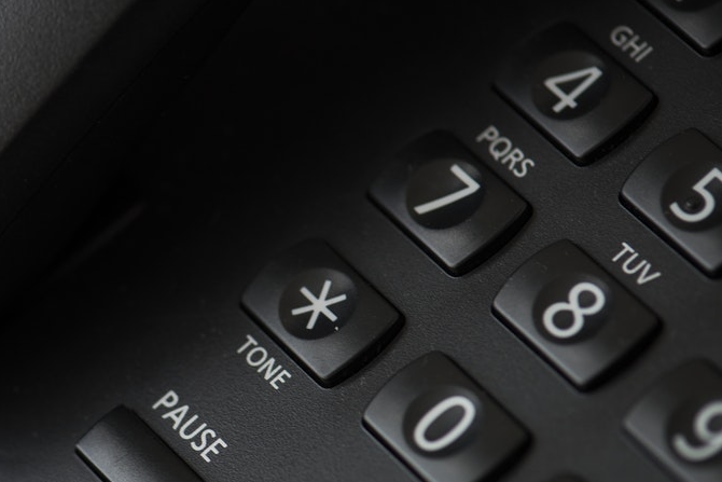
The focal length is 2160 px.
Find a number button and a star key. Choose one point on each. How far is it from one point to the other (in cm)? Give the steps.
Number button: pixel (574, 315), depth ≈ 18.4 cm
Star key: pixel (321, 311), depth ≈ 19.2 cm
Gap in the image plane ≈ 2.1 cm
Depth gap = 19.2 − 18.4 = 0.8 cm
Total distance = √(gap in the image plane² + depth gap²) = √(2.1² + 0.8²) = 2.2 cm
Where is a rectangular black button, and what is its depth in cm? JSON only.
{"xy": [140, 469], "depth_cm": 19.1}
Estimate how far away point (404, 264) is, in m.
0.192
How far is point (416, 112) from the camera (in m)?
0.199
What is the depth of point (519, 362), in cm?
18.5
